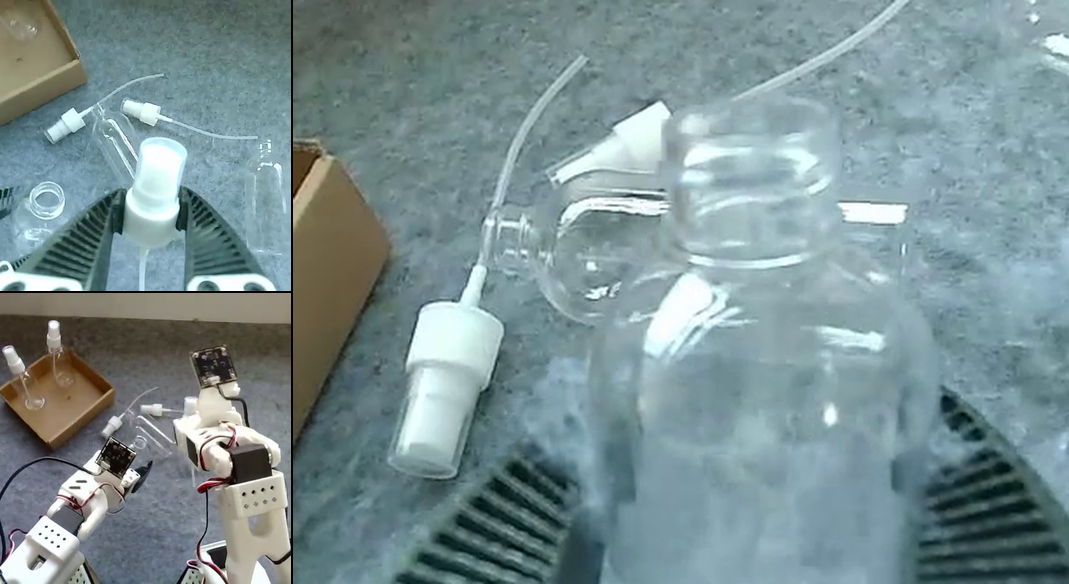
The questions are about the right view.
Which object has the greater depth, the surface at (997, 418) or the uncapped bottle at (756, 322)?
The surface at (997, 418)
Tell me the distance between the camera and the surface at (1044, 186). Answer in m.
0.226 metres
How far does the camera sit from the surface at (1054, 360) in m?
0.197 metres
